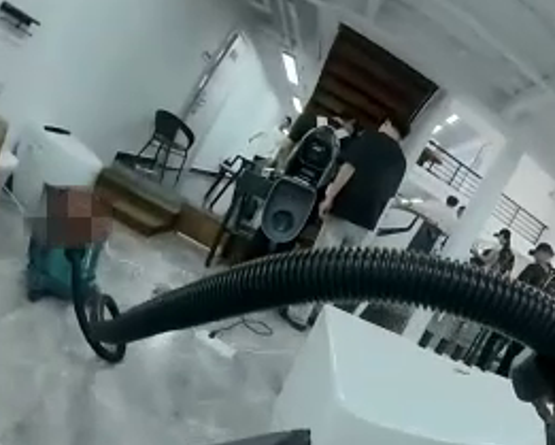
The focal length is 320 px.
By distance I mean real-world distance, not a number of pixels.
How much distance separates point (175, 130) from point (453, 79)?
2948 mm

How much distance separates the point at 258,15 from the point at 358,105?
78.20 inches

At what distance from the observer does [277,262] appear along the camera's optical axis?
18.6 centimetres

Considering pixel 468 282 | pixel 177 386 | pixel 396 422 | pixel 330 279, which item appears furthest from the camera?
pixel 177 386

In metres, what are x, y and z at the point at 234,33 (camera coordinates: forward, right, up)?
(4.443, -0.721, 2.501)

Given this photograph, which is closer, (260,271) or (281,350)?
(260,271)

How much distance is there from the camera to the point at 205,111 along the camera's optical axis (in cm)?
504.5

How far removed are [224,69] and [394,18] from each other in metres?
2.574

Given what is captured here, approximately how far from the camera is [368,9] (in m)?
2.826

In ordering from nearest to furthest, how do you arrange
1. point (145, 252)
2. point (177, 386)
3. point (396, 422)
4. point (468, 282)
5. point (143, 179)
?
point (468, 282)
point (396, 422)
point (177, 386)
point (145, 252)
point (143, 179)

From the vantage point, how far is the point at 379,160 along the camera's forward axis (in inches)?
90.47

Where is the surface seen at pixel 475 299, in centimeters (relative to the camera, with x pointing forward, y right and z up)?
(14.1, 9.8, -3.9)

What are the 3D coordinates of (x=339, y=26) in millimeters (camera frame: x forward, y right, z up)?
(3412, 503, 2158)

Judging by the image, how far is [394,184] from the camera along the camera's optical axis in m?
2.382

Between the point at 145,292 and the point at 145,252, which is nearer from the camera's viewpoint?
the point at 145,292

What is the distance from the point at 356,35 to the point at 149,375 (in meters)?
3.692

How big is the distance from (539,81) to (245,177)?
8.198 feet

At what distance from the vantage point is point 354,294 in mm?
170

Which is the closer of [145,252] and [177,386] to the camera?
[177,386]

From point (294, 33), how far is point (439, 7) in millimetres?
2123

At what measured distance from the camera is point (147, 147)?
422.1 cm

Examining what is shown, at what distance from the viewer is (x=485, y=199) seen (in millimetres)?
2940

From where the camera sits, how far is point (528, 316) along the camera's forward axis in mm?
128
